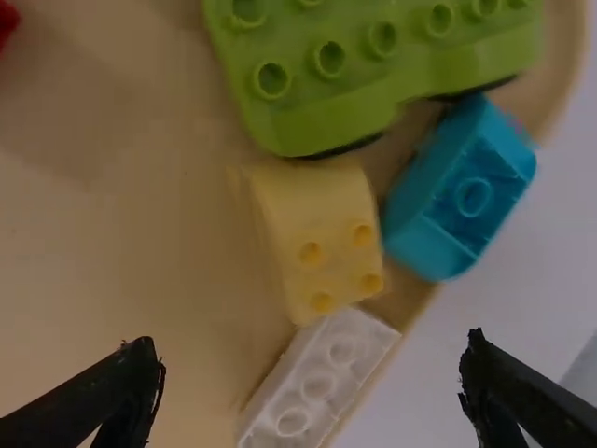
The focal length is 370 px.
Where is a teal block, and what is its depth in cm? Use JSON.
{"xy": [461, 187], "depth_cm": 11.5}
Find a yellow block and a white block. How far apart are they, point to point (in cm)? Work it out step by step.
Yellow block: pixel (327, 246), depth ~ 10.5 cm
White block: pixel (321, 379), depth ~ 13.0 cm
Gap across the image ~ 4.9 cm
Depth gap = 13.0 - 10.5 = 2.5 cm
Straight-line distance = sqrt(gap across the image**2 + depth gap**2) = sqrt(4.9**2 + 2.5**2) = 5.5 cm
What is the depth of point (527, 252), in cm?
16.9
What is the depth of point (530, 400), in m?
0.069
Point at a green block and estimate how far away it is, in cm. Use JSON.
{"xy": [317, 75], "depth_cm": 9.0}
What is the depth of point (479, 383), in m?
0.088
